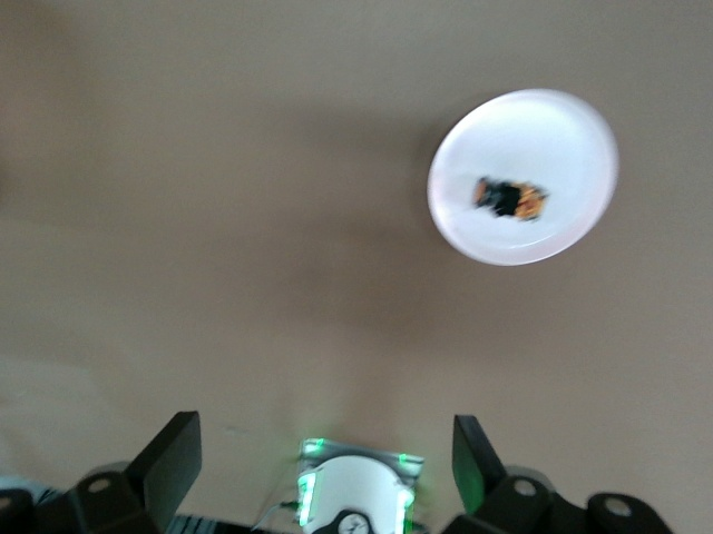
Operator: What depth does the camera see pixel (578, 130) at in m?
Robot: 0.430 m.
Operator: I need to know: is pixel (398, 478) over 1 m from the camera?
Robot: No.
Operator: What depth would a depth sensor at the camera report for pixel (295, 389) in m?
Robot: 0.634 m.
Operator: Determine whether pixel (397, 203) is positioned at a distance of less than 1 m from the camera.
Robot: Yes.
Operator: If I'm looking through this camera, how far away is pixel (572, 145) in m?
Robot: 0.439 m.
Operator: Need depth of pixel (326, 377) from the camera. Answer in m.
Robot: 0.619 m.
